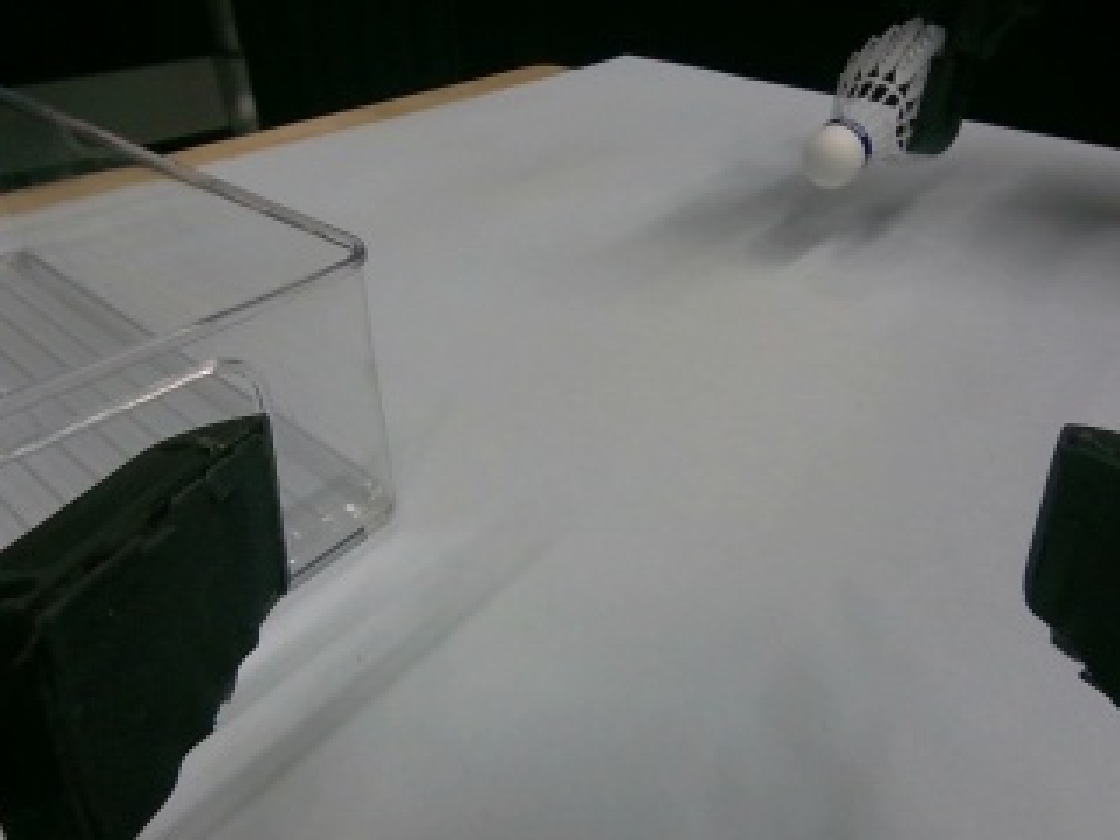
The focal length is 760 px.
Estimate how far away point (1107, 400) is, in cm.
27.1
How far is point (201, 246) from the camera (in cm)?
21.6
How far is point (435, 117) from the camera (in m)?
0.524
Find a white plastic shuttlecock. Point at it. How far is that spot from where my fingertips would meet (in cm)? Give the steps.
Where the fingertips would meet: at (649, 470), depth ~ 11.4 cm
White plastic shuttlecock: at (866, 131), depth ~ 32.8 cm
Forward = object depth - fingertip depth = 32.8 - 11.4 = 21.4 cm
Right of the fingertips ~ 11.3 cm
Down from the fingertips ~ -13.3 cm
Total distance = sqrt(forward**2 + right**2 + down**2) = sqrt(21.4**2 + 11.3**2 + (-13.3)**2) = 27.6 cm
